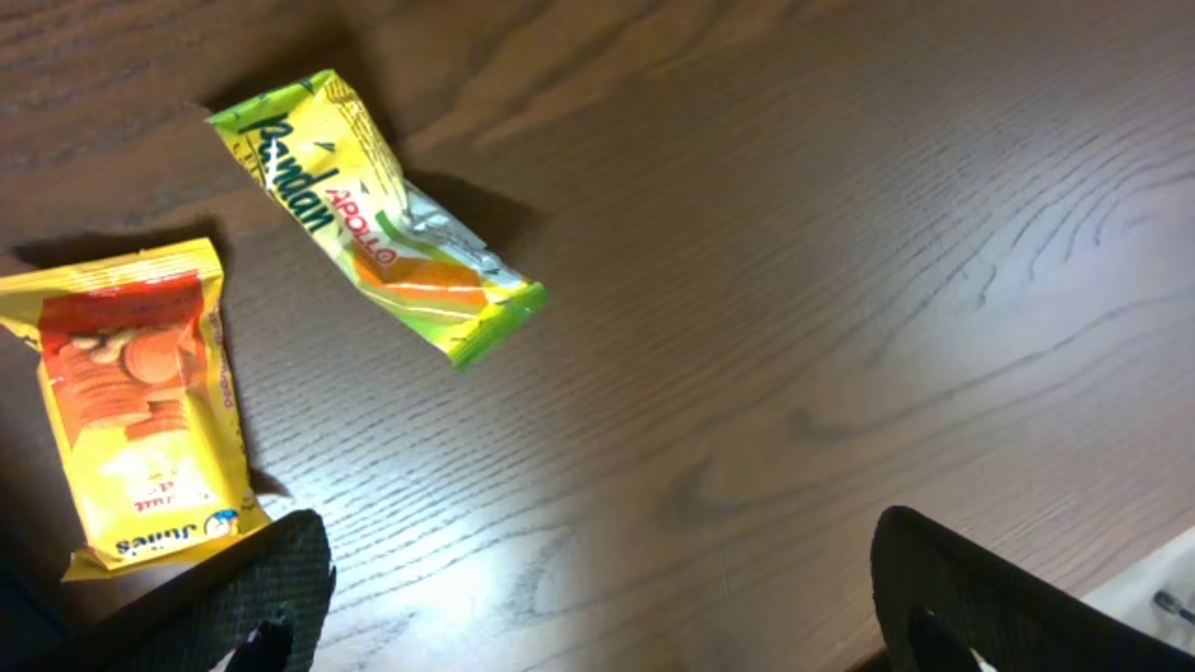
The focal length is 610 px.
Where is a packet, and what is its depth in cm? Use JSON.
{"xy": [301, 137], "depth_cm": 19.5}
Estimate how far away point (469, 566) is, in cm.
28.6
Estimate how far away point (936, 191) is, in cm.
30.8
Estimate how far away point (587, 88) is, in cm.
24.5
